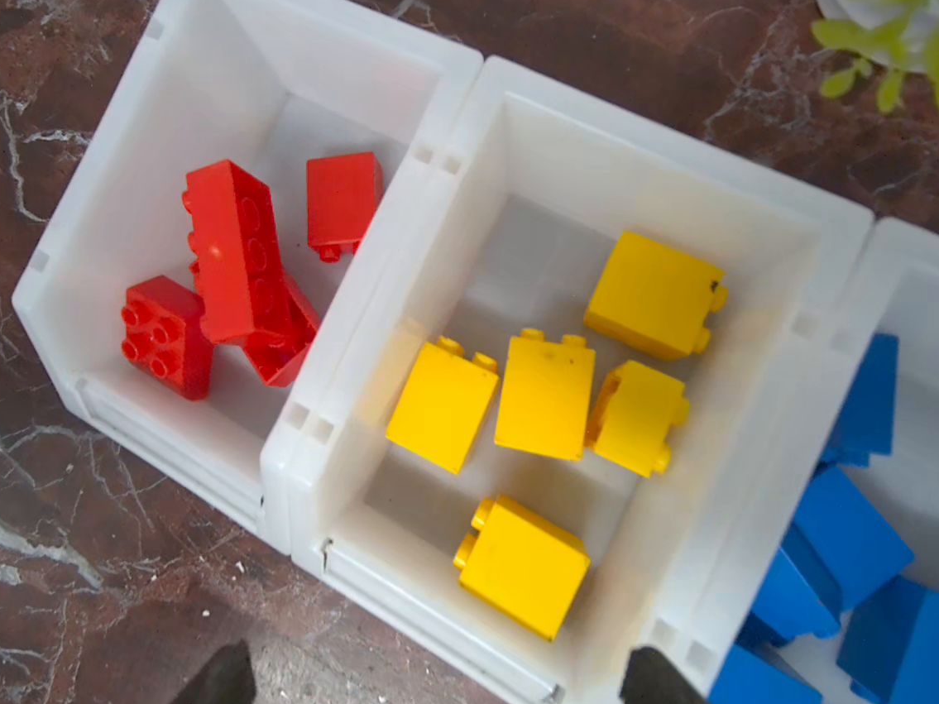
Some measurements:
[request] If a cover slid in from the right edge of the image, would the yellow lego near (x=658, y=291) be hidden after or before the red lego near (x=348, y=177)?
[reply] before
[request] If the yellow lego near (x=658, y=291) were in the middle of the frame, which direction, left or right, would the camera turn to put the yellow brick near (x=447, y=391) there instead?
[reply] left
